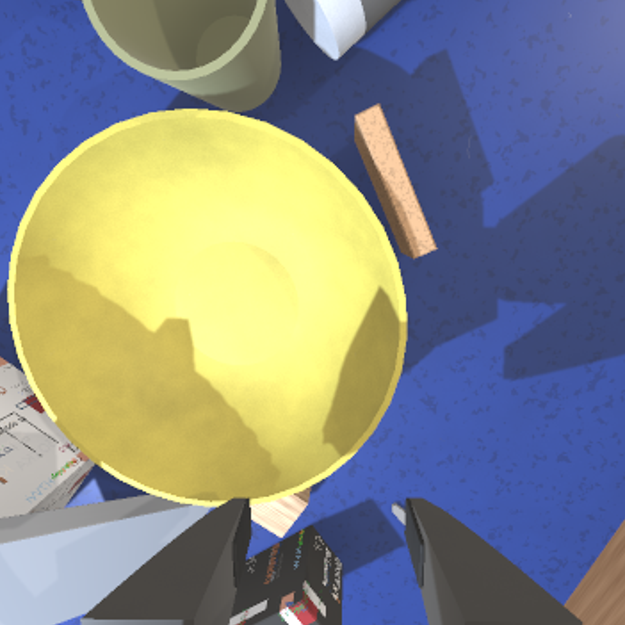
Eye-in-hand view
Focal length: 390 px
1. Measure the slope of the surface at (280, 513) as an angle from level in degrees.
0°
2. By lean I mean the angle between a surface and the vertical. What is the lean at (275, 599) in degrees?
0°
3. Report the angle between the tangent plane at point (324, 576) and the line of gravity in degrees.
0°
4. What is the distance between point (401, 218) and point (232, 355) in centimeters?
13 cm
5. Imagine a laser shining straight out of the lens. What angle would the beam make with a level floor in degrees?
77°
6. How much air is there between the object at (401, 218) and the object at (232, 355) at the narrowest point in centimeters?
1 cm
